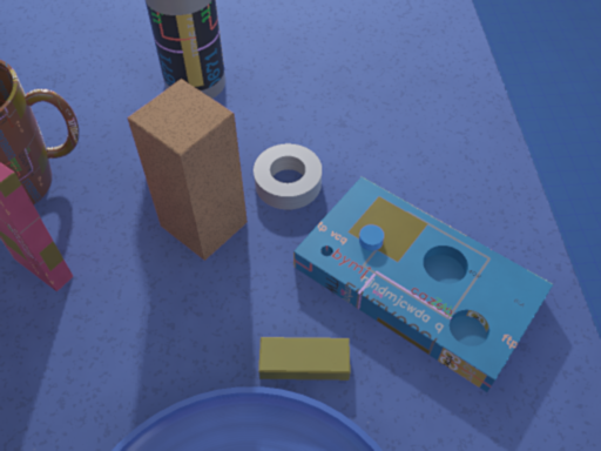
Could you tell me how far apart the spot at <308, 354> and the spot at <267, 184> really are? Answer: 15.9 cm
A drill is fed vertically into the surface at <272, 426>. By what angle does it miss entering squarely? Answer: 18°
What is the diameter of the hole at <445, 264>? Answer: 3.5 cm
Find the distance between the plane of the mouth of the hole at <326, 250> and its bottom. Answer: 0.7 cm
